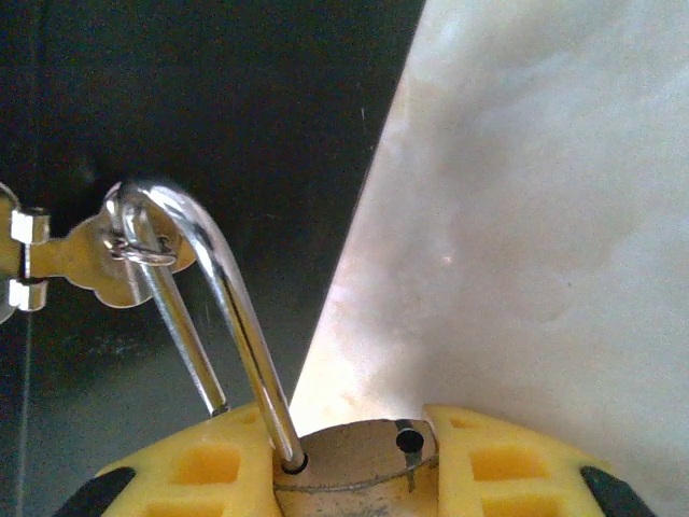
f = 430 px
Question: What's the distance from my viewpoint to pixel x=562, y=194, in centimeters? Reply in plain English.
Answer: Looking through the camera, pixel x=562, y=194 is about 7.9 centimeters away.

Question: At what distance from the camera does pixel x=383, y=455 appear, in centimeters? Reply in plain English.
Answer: Relative to the camera, pixel x=383, y=455 sits at a depth of 7.4 centimeters.

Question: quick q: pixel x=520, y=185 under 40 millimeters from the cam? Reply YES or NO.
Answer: NO

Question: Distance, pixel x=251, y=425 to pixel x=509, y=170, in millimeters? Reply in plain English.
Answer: A straight line from pixel x=251, y=425 to pixel x=509, y=170 would be 71 millimeters long.

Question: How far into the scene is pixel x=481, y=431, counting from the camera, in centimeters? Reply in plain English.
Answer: From the lens, pixel x=481, y=431 is about 7.5 centimeters away.

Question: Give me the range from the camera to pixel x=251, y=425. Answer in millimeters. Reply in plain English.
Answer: In this image, the depth of pixel x=251, y=425 is roughly 78 millimeters.

